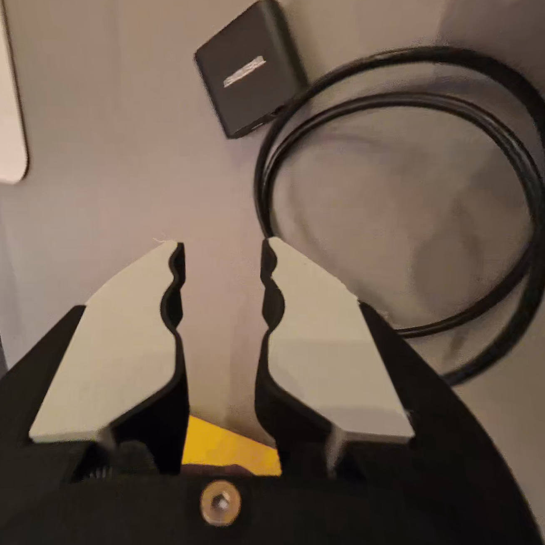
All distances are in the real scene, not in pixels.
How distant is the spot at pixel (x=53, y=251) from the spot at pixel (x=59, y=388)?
approx. 31.4 cm
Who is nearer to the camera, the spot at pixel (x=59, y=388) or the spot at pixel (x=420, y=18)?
the spot at pixel (x=59, y=388)
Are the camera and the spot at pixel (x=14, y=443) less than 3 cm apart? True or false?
false
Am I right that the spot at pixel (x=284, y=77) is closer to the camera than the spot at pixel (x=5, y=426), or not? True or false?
false
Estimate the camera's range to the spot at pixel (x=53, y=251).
approx. 31.4 cm
